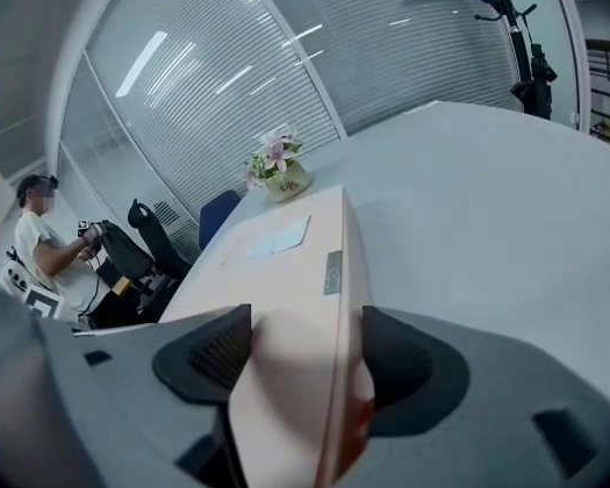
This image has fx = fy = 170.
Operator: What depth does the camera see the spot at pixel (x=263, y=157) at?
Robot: 36.5 cm.
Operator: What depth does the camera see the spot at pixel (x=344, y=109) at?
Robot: 60.2 cm.
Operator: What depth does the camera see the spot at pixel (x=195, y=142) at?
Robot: 73.9 cm.
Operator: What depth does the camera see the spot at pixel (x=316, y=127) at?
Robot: 67.1 cm.
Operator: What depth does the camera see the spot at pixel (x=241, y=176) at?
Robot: 86.4 cm.
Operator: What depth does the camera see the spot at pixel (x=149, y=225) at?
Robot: 94.9 cm.
